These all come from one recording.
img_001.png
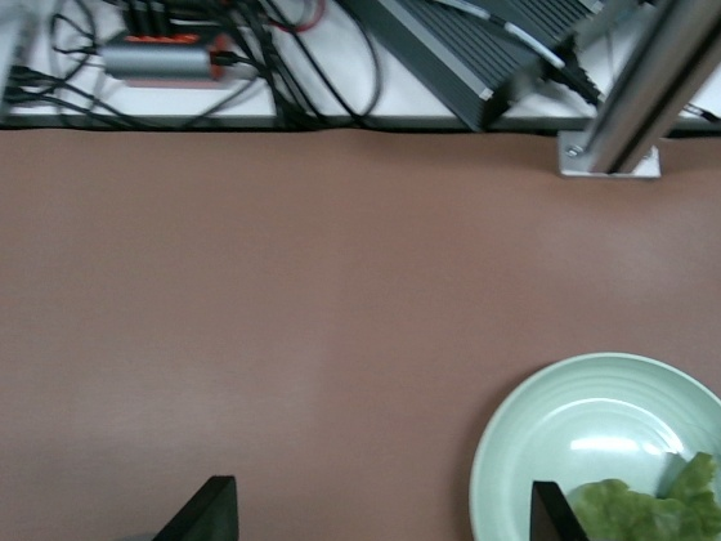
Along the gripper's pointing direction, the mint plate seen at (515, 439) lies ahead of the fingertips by 18.4cm.
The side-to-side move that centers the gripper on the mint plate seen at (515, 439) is 8.0cm to the right.
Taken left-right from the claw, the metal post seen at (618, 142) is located 15.8cm to the right.
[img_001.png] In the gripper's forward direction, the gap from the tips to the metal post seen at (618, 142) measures 21.6cm.
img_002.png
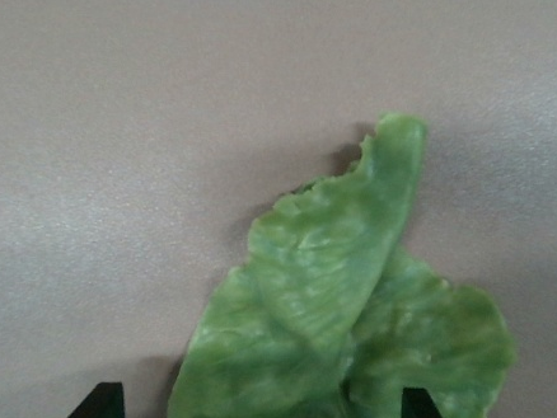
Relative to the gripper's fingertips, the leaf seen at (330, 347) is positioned 2.2cm to the right, 2.3cm up and 0.1cm back.
